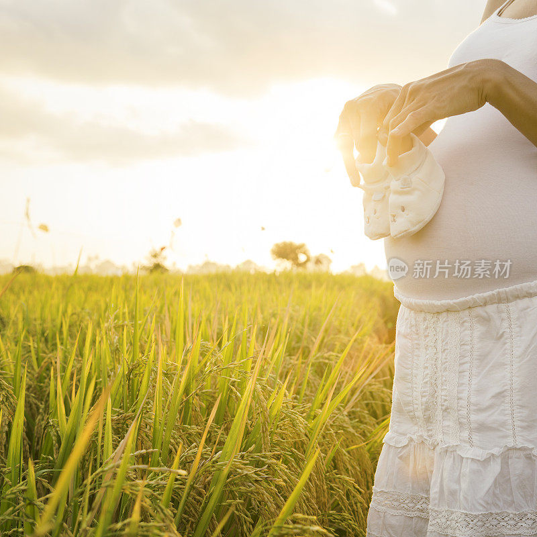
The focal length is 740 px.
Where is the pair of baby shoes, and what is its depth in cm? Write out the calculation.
Pixel: (400, 192)
Opposite edges: (373, 239), (425, 148)
Span in the image = √((425 - 373)² + (239 - 148)²) = 105 px
True span ≈ 11.0 cm
Depth = focal length · true span / span in the image = 740 · 11.0 / 105 = 77.5 cm
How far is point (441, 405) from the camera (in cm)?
78.9
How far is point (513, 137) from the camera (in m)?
0.77
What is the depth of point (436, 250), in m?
0.78
